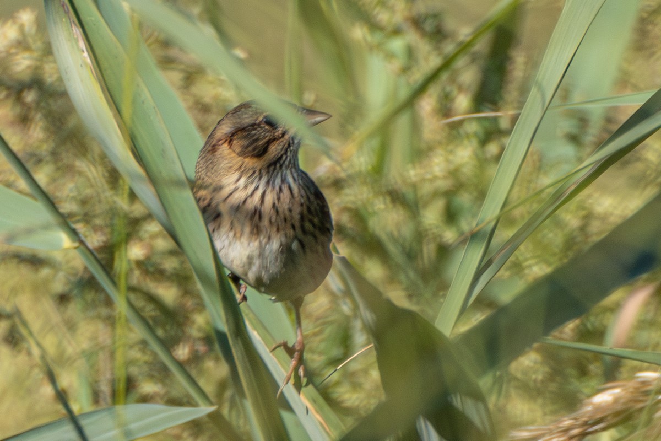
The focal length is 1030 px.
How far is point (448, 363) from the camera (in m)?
0.246
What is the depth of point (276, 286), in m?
0.348
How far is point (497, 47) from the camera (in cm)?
39.3
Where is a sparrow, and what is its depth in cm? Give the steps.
Pixel: (265, 210)
Opposite edges: (239, 105), (303, 375)
Size in the image = √((303 - 239)² + (375 - 105)²) = 277 px
True size ≈ 9.8 cm
Depth = focal length × true size / size in the image = 1030 × 9.8 / 277 = 36.4 cm
